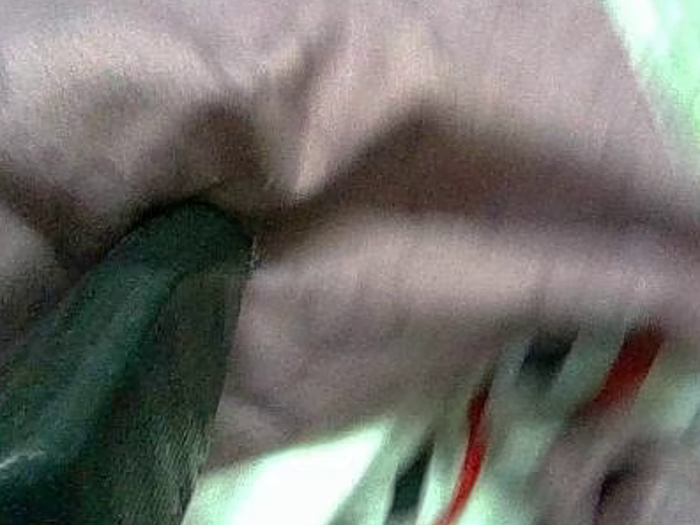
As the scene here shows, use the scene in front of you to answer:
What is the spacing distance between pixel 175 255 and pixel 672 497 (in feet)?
0.447

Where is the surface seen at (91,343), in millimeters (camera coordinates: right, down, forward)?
(-22, 7, 66)

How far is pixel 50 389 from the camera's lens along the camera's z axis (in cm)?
6.3

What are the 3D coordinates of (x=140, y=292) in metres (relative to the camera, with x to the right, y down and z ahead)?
(-0.020, 0.003, 0.072)

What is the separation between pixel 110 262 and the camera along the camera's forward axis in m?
0.079

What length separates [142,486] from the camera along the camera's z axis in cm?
7.0

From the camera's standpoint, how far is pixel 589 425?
168 mm

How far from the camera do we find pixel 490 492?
0.510ft

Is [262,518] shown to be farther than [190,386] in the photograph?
Yes

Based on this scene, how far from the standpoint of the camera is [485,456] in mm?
159

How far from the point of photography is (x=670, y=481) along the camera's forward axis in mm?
165

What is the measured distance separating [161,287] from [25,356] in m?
0.013

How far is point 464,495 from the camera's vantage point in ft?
0.503

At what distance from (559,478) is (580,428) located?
0.014m

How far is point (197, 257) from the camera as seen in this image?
8.2 centimetres

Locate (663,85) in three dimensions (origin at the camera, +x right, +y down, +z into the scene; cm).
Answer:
(16.8, -9.4, 36.6)

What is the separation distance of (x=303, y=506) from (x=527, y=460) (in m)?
0.053

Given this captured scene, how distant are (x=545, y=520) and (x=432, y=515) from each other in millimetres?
26

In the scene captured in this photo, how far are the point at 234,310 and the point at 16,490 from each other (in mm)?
43
